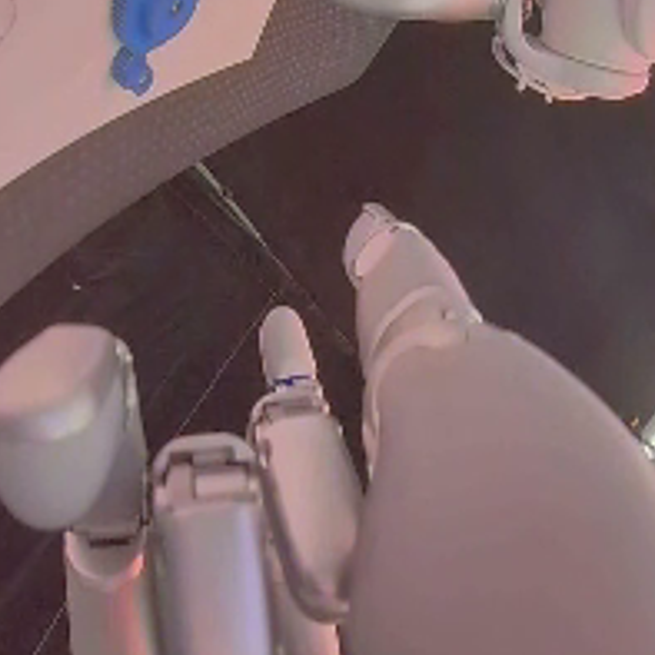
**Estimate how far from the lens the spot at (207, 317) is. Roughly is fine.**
39 inches

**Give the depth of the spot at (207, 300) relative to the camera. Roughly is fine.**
39 inches

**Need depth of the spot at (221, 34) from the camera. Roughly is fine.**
13 inches

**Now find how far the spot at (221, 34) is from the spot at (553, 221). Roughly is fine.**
35 inches

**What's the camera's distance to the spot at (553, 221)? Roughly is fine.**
38 inches

